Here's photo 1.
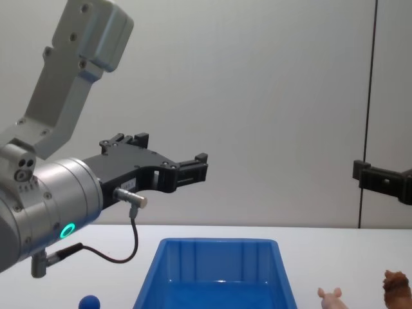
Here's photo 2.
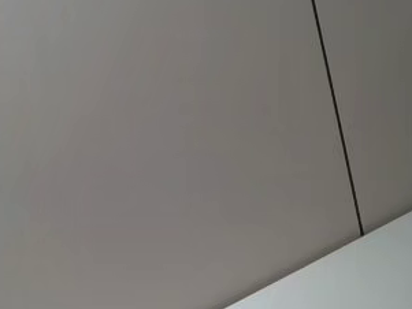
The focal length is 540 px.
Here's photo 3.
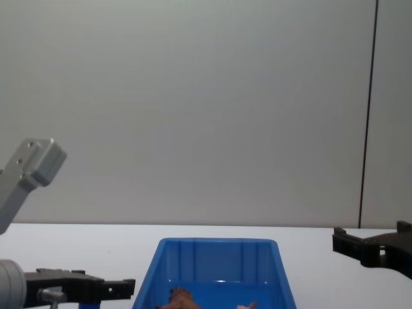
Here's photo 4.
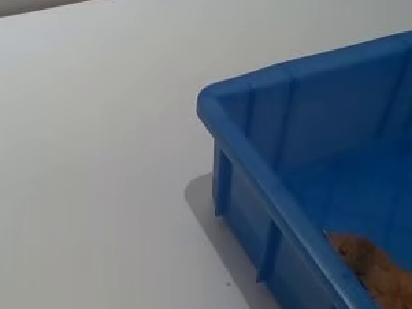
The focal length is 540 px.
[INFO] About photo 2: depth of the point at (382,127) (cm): 67.8
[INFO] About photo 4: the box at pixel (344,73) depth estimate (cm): 27.5
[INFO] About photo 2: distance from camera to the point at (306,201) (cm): 64.5
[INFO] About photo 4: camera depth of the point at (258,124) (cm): 26.8
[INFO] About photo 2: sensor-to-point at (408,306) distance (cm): 53.7
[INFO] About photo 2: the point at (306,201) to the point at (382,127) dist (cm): 13.8
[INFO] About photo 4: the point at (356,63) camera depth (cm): 27.5
